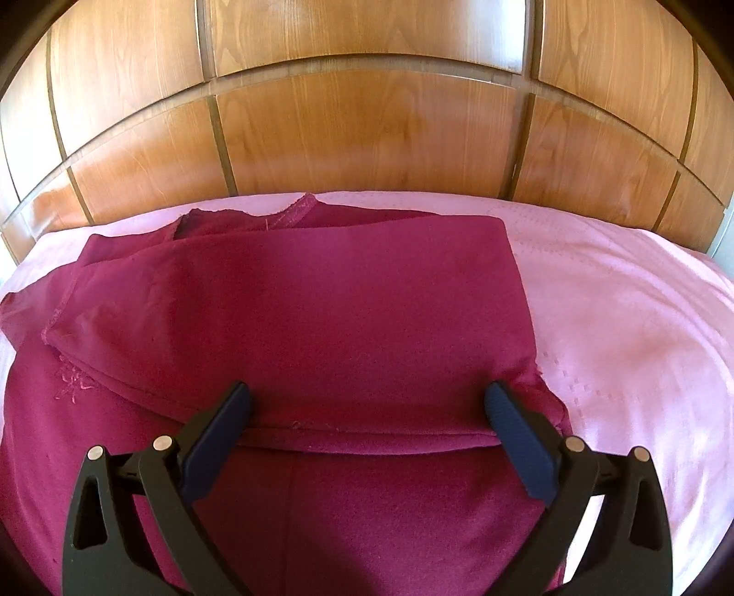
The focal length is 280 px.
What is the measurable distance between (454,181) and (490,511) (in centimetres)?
34.7

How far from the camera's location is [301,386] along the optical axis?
118 mm

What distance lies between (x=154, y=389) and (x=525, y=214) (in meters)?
0.366

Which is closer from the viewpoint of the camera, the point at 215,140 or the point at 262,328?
the point at 262,328

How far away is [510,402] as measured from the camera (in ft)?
0.292

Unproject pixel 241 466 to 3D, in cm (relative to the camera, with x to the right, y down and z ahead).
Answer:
(-5.3, 6.8, 9.7)

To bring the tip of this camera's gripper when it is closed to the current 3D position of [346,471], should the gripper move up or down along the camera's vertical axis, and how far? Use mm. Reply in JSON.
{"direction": "down", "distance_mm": 29}

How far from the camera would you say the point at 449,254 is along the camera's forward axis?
0.545ft

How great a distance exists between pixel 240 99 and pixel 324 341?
0.309 metres

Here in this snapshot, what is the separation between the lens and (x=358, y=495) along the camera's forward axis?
9.1 centimetres

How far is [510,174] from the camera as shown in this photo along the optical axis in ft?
1.009

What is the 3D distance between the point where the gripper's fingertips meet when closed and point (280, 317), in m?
0.056

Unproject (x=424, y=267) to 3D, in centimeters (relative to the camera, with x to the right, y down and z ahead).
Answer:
(3.3, -2.1, 15.9)

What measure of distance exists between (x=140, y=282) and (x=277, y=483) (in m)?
0.170

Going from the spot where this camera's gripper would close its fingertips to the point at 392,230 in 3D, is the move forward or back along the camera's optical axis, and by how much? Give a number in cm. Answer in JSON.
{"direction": "forward", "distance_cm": 4.9}

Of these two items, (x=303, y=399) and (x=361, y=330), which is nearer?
(x=303, y=399)

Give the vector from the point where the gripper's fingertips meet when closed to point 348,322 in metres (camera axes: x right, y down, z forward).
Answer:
(-0.010, -0.028, 0.009)

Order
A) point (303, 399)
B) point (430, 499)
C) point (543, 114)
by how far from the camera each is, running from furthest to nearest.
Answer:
point (543, 114) > point (303, 399) > point (430, 499)

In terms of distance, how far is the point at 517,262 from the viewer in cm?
20.1

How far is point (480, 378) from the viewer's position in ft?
0.390

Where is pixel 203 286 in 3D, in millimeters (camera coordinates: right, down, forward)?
(-100, -11, 152)

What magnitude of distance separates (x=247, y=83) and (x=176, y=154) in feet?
0.476

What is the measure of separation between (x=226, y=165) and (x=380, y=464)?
14.72 inches

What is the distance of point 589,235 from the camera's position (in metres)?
0.251

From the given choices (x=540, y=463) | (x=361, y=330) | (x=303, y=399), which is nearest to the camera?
(x=540, y=463)

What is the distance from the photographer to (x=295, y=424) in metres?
0.104

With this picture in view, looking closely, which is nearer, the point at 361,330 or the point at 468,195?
the point at 361,330
